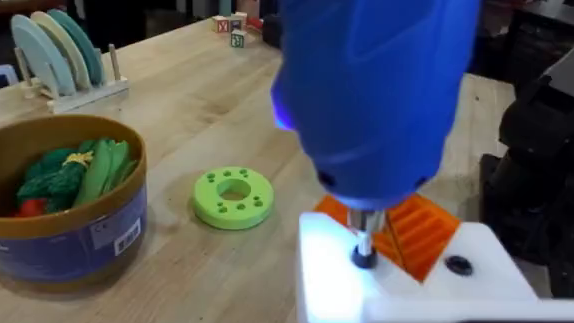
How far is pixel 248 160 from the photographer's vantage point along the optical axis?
480 millimetres

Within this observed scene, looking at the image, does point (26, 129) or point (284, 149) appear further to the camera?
point (284, 149)

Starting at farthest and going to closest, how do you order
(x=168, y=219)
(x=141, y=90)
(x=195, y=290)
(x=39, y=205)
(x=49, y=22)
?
(x=141, y=90) > (x=49, y=22) > (x=168, y=219) > (x=195, y=290) > (x=39, y=205)

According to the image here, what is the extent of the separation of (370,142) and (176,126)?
1.572 ft

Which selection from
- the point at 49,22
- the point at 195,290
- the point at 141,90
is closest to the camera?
the point at 195,290

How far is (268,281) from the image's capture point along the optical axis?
330 millimetres

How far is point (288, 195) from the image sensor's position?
0.433 meters

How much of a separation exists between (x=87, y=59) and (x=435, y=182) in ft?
1.698

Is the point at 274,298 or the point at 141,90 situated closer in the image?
the point at 274,298

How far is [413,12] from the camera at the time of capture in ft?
0.228

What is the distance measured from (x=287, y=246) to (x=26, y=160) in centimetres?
25.5

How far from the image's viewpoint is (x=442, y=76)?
7.7 centimetres

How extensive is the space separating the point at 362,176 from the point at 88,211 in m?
0.224

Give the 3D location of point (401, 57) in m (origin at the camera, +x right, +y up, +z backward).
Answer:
(0.023, 0.021, -0.073)

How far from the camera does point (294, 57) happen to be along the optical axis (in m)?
0.084

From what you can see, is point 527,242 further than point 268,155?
No

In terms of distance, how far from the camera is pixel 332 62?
7.7cm

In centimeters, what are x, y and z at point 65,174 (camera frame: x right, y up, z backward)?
(-17.1, -1.0, -27.9)

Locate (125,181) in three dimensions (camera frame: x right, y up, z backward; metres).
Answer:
(-0.119, -0.015, -0.267)

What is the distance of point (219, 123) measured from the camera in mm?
548

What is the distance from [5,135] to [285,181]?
0.283 metres

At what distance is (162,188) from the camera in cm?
41.6

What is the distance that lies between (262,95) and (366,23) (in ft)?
1.910
